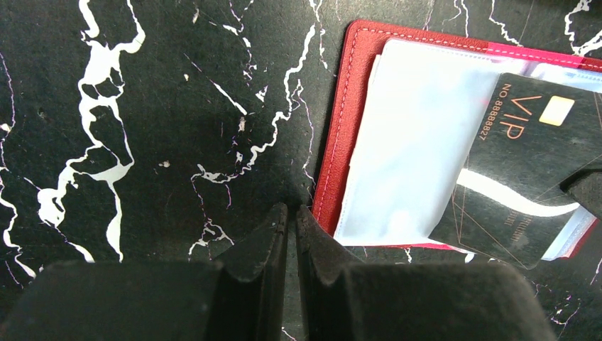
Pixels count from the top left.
the surface at (548, 64) distance from the surface at (553, 159)	4.0 cm.
the surface at (126, 218) distance from the surface at (394, 48)	13.9 cm.
the surface at (241, 143) distance from the surface at (462, 207)	11.0 cm.
the surface at (462, 207) depth from viewpoint	14.9 cm.
